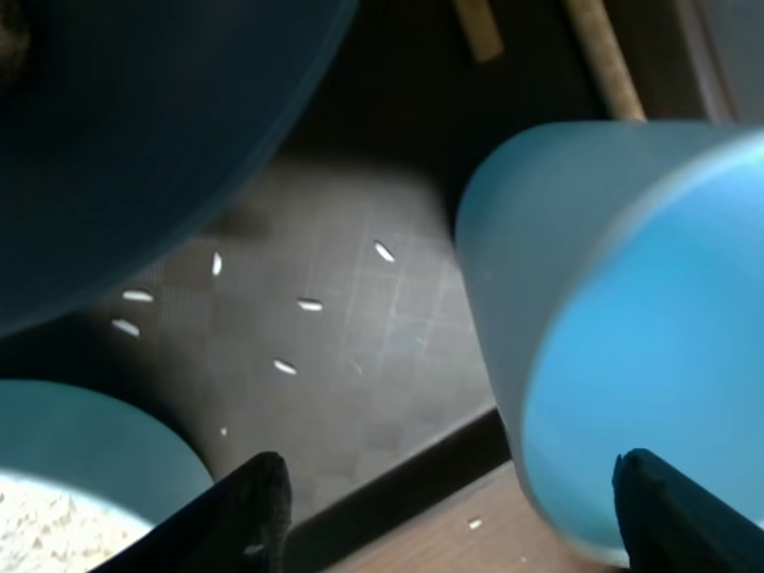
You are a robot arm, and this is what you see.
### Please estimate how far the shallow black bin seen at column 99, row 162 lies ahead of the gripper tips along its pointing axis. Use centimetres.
4.6 cm forward.

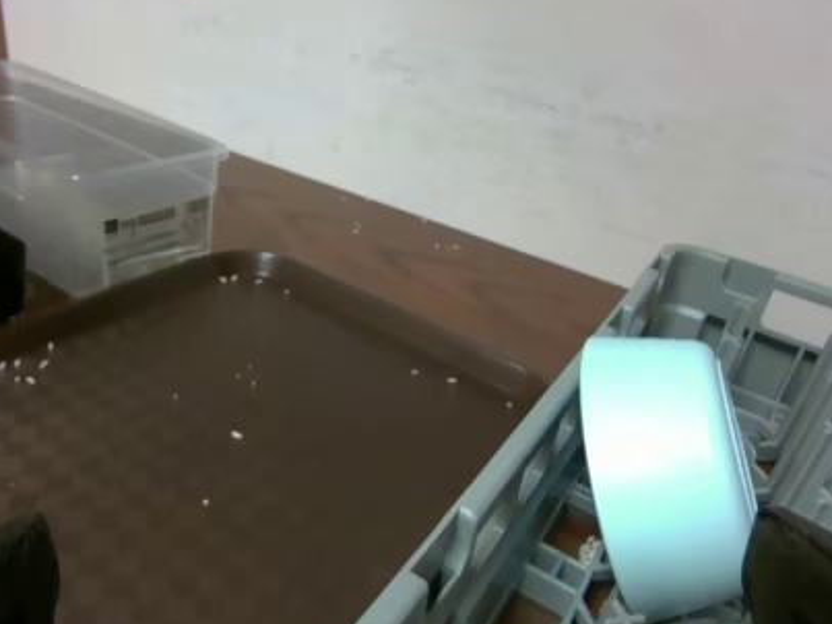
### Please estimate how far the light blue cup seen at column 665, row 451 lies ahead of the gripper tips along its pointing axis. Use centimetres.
11.9 cm forward.

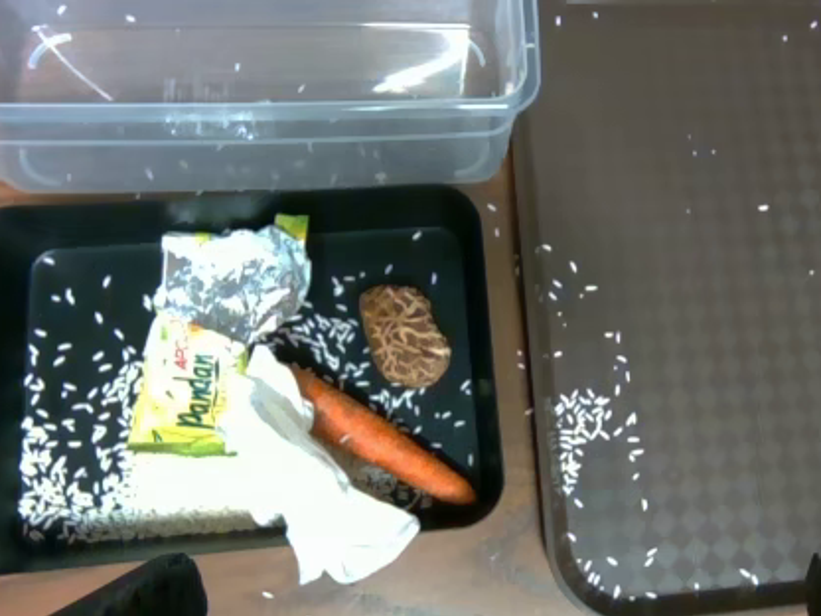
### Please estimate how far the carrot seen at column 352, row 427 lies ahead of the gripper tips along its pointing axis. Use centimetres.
21.7 cm forward.

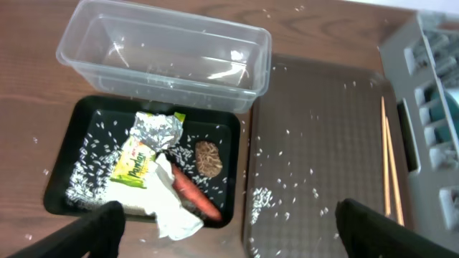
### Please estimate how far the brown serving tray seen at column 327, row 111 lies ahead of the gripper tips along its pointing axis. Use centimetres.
36.6 cm forward.

